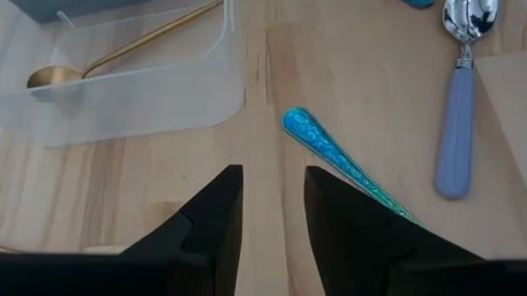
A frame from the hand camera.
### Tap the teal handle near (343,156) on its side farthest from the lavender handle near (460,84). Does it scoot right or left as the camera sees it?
Right.

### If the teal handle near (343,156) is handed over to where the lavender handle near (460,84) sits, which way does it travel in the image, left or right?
Right.

